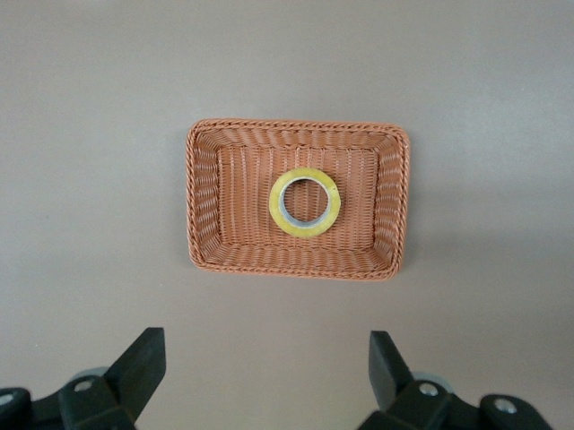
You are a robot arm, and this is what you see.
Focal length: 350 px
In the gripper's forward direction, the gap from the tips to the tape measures 400 millimetres.
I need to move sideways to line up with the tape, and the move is 26 millimetres to the right.
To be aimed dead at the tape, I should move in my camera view up.
